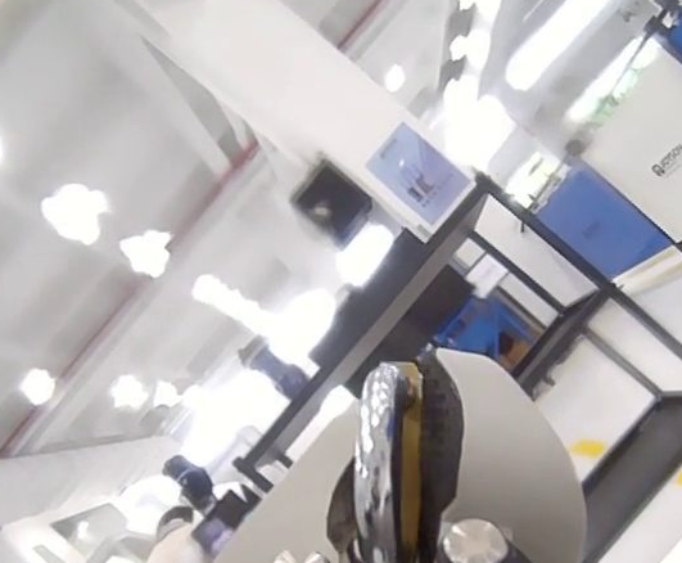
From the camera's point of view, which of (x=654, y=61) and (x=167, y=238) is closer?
(x=654, y=61)

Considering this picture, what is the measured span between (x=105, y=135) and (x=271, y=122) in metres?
1.613

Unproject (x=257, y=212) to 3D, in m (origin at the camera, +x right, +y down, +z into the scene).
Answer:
(-0.752, -0.646, 6.047)

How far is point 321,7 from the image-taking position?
508.9 centimetres

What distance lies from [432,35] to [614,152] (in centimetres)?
288.8

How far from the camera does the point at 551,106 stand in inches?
226.60

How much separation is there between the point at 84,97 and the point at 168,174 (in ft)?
3.570

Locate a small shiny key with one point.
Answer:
[384, 482]

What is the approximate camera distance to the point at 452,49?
6.091 meters

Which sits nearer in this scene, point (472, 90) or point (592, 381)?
point (592, 381)

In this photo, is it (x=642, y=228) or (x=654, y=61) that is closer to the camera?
(x=654, y=61)

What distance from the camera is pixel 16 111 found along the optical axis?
4095mm

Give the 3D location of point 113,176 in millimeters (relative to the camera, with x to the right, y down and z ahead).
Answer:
(-1675, -777, 5001)

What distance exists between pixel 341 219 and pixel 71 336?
11.084 ft

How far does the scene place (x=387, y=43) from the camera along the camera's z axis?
562.7 cm

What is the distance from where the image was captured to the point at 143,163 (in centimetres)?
514.2

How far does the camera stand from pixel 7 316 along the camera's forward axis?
501.6 centimetres

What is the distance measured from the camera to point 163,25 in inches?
141.99
